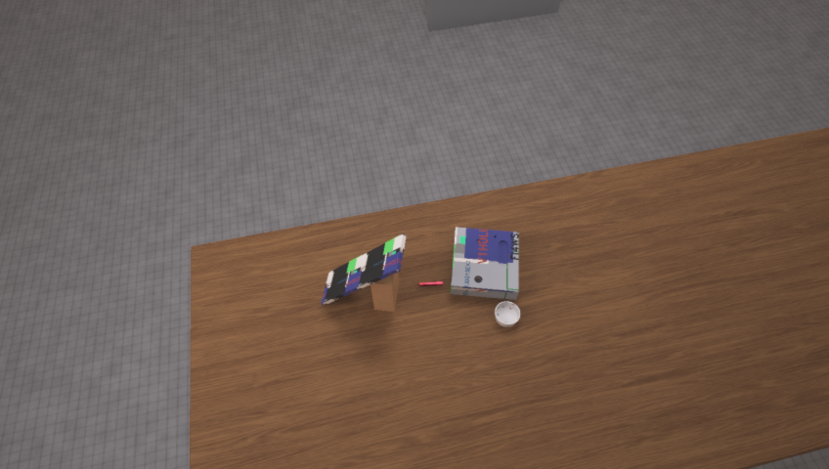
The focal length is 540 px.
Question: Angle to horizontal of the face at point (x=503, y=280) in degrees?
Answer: 0

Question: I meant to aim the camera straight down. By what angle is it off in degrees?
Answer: 34

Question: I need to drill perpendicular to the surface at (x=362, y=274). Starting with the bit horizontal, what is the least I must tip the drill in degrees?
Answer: 42

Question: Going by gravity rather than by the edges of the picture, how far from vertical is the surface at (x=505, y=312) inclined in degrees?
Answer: 88

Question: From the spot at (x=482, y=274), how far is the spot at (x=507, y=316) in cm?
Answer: 8

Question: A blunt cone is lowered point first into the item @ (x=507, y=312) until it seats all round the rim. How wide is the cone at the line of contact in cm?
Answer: 4

